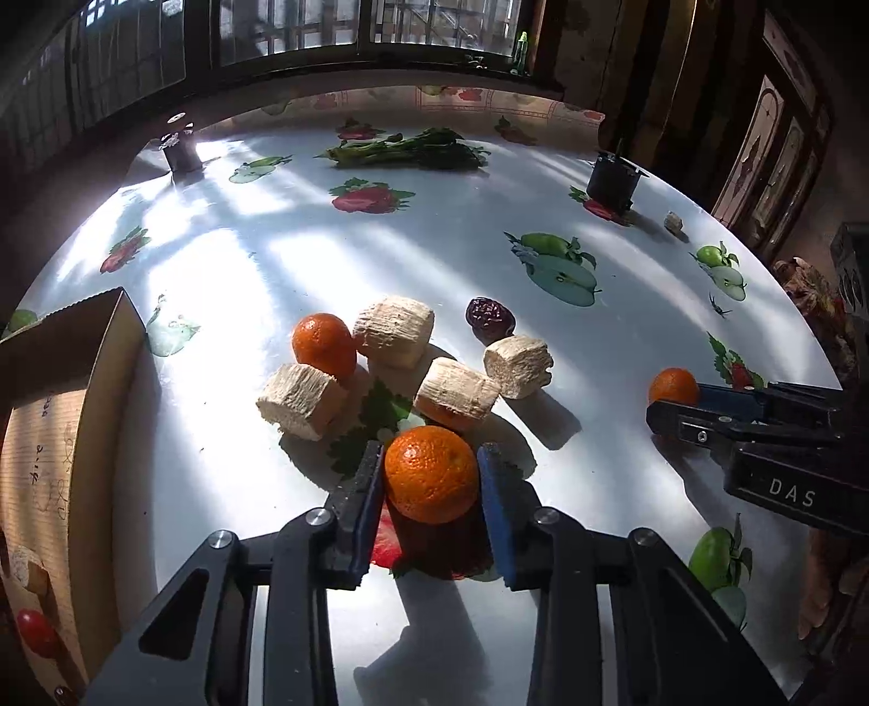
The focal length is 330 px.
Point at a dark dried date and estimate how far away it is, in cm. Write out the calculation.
Pixel: (490, 319)
Edges: (480, 335), (500, 303)
Apparent size = √((500 − 480)² + (335 − 303)²) = 38 px
Actual size ≈ 2.0 cm
Distance from the camera = focal length × actual size ÷ apparent size = 330 × 2.0 ÷ 38 = 17.4 cm
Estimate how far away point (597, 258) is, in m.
0.25
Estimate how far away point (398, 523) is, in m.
0.12
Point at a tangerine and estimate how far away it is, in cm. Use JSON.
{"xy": [432, 474], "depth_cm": 10.3}
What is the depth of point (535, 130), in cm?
47.9
